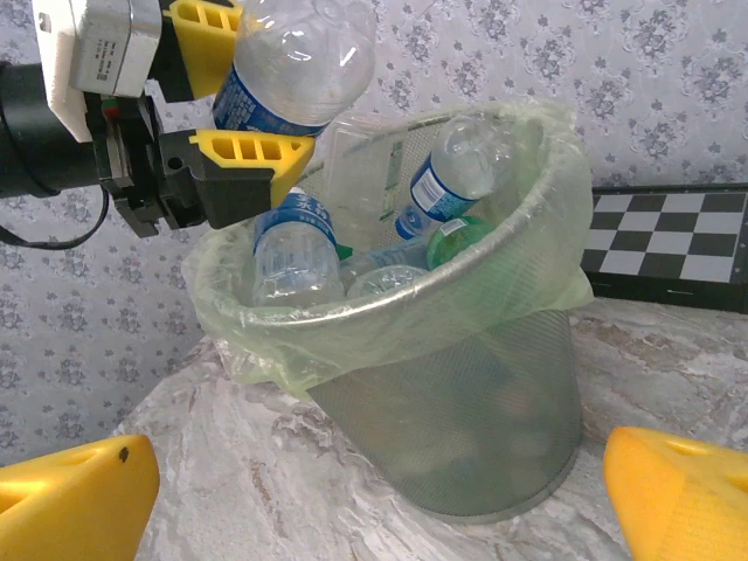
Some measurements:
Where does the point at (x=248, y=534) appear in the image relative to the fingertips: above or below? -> Below.
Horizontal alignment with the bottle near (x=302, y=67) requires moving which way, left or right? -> Left.
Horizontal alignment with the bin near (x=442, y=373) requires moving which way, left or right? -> Right.
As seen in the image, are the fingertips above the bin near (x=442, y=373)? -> No.
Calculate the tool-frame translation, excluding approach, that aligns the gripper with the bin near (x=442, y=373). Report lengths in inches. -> 1.5 inches right and 3.5 inches down.
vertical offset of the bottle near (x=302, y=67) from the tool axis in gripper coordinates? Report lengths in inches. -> 2.8 inches up.
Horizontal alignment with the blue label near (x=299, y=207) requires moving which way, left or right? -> Left.
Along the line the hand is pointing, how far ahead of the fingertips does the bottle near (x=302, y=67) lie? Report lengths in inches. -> 6.0 inches.
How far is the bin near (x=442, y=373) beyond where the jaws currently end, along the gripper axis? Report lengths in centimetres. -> 14.8 centimetres.
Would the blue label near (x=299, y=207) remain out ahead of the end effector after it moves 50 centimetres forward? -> No.
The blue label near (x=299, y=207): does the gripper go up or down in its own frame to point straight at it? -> Down.
